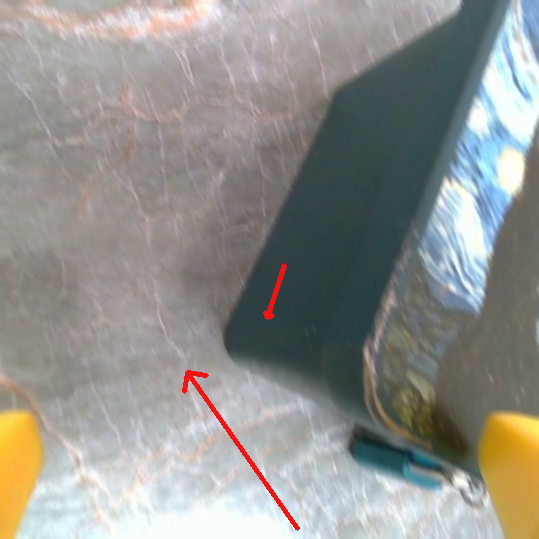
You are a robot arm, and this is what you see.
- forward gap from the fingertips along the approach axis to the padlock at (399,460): 4.1 centimeters
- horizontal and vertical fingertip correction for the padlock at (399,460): right: 4.9 centimeters and down: 5.5 centimeters
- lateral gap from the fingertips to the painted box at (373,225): right: 2.5 centimeters
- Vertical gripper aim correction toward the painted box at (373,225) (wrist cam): up
